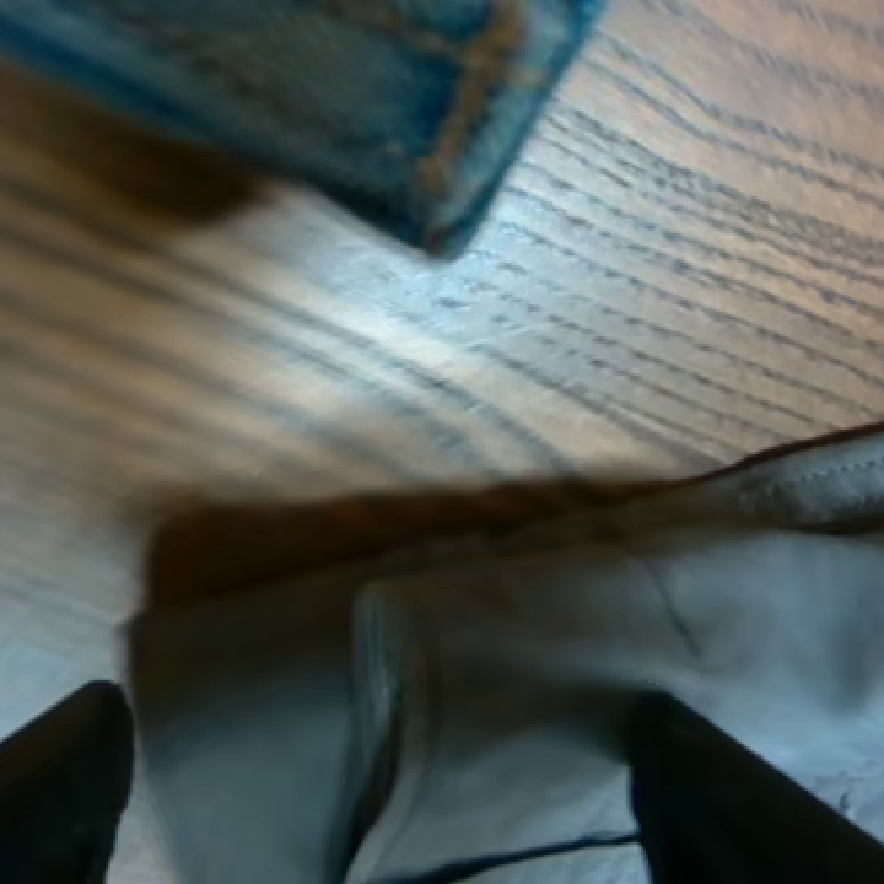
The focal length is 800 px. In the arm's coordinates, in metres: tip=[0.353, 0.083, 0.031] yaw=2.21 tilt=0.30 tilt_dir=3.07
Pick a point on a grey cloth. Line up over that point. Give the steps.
Grey cloth: at (381, 701)
Spot straight below the gripper: (370, 695)
Error right in the image ≈ 0.002 m
Error up in the image ≈ -0.001 m
Image right, in the arm's axes = (cos(yaw), sin(yaw)) = (cos(2.21), sin(2.21)) = (-0.597, 0.803)
Image up, in the arm's axes = (-sin(yaw), cos(yaw)) = (-0.803, -0.597)
Move = error right × image right + error up × image up = 0.002 × (-0.597, 0.803) + (-0.001) × (-0.803, -0.597) = (0.000, 0.002) m
New position = tip + move = (0.353, 0.083) + (0.000, 0.002) = (0.353, 0.085) m
Length of the move = √(0.000² + 0.002²) = 0.002 m
Already lined up (within 0.02 m)? 0.002 < 0.02, so yes
